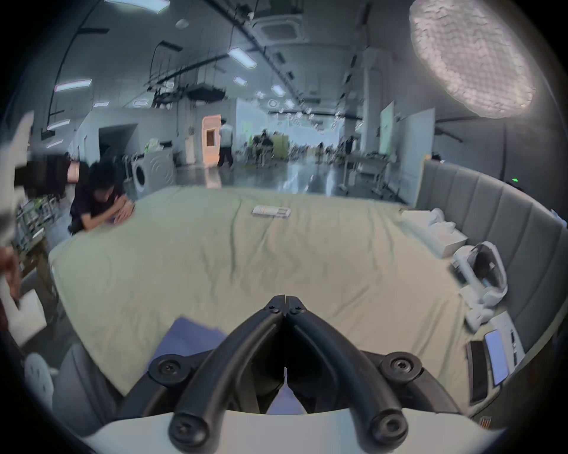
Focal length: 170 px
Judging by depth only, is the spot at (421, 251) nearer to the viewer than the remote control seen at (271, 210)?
yes
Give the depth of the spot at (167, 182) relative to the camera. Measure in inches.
roughly 93.3 in
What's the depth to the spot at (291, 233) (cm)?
roughly 57.4 cm
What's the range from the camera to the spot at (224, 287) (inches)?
roughly 13.4 in
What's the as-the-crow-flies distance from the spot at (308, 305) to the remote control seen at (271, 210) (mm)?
roughly 489 mm
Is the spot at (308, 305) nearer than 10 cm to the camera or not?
no
